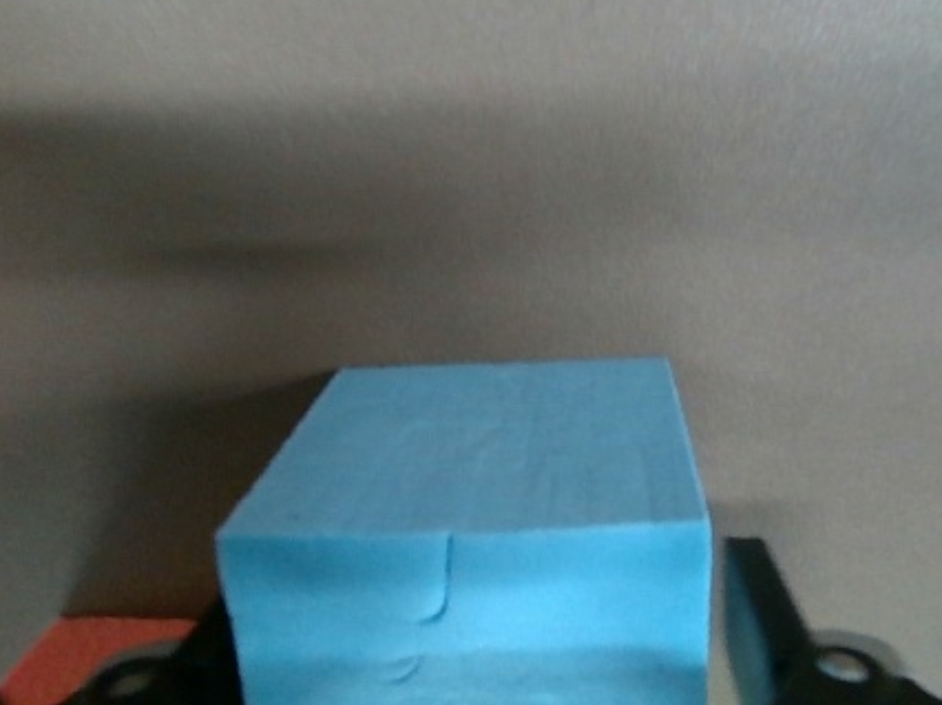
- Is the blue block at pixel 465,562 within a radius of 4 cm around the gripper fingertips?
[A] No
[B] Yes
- A
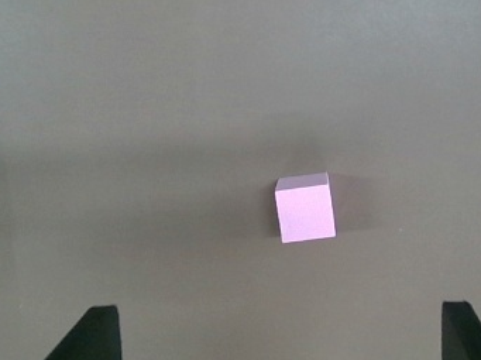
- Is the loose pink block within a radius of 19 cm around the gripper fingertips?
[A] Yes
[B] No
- B
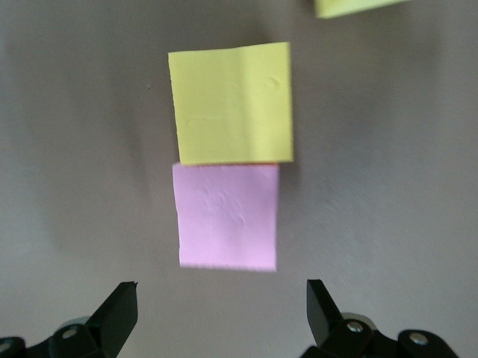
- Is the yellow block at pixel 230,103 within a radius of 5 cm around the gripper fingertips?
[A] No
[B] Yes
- A
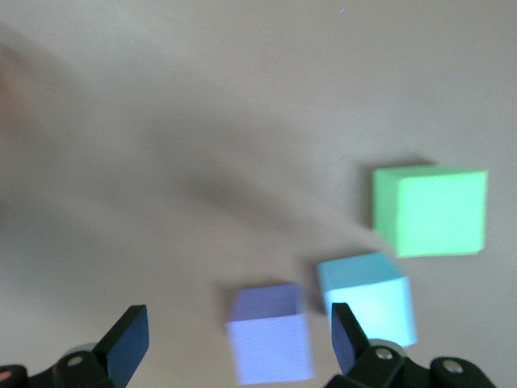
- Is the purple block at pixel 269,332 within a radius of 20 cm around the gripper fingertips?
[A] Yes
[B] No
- A
